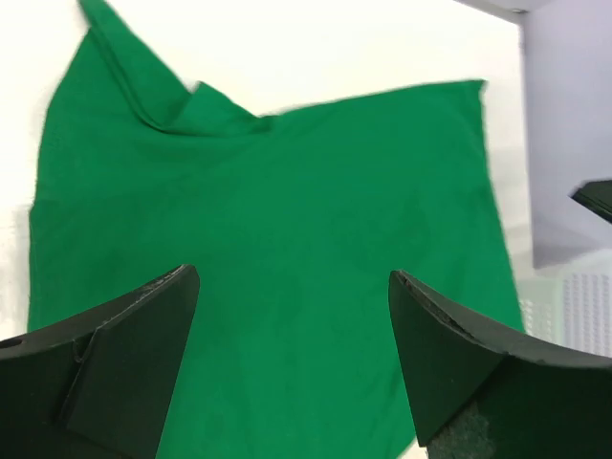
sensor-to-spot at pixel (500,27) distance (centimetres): 58
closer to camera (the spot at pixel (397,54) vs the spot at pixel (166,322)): spot at pixel (166,322)
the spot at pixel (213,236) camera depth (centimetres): 32
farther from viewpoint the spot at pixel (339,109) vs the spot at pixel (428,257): spot at pixel (428,257)
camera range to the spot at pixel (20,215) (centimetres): 25
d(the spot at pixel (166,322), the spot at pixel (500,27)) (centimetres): 68
